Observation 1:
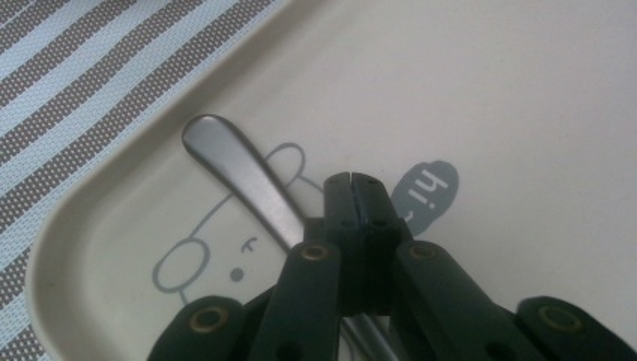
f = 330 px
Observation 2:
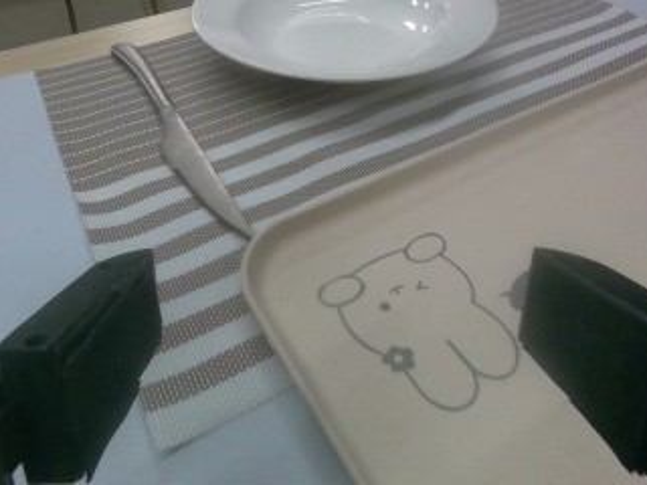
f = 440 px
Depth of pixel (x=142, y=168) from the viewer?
Around 0.243 meters.
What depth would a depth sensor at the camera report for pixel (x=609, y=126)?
About 0.273 meters from the camera.
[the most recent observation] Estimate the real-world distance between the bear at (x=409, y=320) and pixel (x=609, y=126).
Roughly 0.192 meters.
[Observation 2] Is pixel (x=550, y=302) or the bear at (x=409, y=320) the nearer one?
Pixel (x=550, y=302).
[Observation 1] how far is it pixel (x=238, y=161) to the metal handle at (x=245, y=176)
Looks like 0.005 meters.
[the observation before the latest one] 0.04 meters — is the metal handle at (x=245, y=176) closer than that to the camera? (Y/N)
N.
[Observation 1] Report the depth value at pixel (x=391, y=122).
0.121 meters from the camera.
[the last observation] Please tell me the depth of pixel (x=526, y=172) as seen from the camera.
It's 0.244 meters away.
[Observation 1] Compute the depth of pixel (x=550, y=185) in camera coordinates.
It's about 0.114 meters away.
